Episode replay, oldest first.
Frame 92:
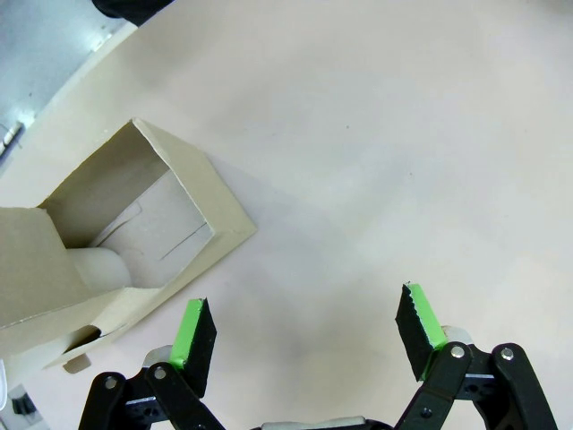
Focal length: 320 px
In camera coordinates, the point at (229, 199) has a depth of 23 centimetres.
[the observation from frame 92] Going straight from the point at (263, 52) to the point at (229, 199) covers 13 centimetres.
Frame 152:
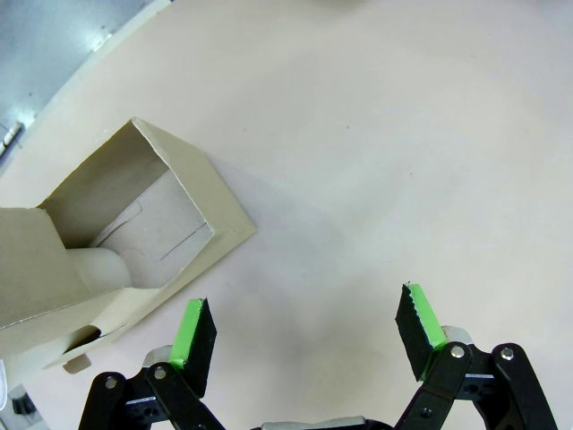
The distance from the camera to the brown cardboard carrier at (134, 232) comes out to 26 centimetres.
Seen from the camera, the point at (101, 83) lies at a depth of 28 centimetres.
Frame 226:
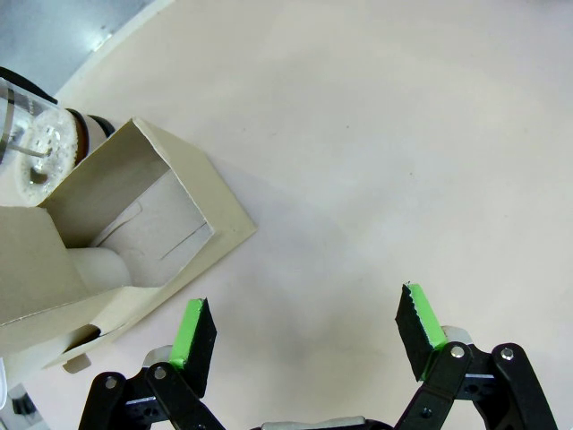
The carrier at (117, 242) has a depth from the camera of 26 centimetres.
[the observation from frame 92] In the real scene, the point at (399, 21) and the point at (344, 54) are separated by 6 centimetres, point to point.
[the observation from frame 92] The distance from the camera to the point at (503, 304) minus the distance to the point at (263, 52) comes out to -4 centimetres.
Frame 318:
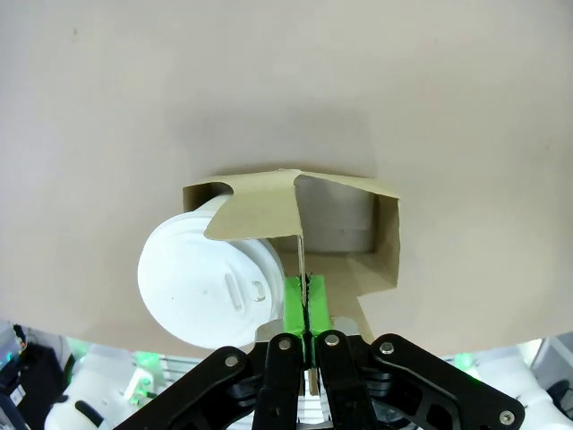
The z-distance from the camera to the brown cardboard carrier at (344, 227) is 35 centimetres.
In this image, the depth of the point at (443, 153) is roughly 32 centimetres.
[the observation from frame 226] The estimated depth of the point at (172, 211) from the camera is 26 centimetres.
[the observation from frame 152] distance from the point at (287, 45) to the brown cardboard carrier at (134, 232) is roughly 21 centimetres
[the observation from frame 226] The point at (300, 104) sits 25 centimetres from the camera.
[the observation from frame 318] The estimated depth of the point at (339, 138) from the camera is 32 centimetres.
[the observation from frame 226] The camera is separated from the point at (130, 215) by 26 centimetres.
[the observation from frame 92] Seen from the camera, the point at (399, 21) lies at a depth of 24 centimetres.
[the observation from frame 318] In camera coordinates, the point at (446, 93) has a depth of 30 centimetres.
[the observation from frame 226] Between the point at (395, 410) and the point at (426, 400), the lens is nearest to the point at (426, 400).
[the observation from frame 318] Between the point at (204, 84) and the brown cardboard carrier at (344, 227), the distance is 21 centimetres.
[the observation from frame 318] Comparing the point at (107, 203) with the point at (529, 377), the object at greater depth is the point at (529, 377).
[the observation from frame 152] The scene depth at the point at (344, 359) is 23 centimetres.
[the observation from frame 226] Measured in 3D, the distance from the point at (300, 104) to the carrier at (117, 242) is 20 centimetres.
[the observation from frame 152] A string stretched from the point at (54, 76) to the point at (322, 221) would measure 175 centimetres.
